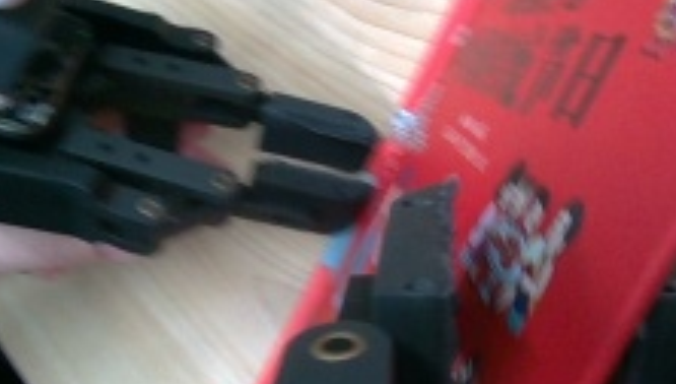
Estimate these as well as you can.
Query: how far away is point (x=50, y=224) from point (x=95, y=214)
I need it in mm.
Result: 12
Query: Estimate the distance between the camera and point (x=555, y=345). I need it in mm.
Result: 76
Query: Length of the straight line joining point (x=394, y=291) and point (x=7, y=129) (mm)?
Result: 152
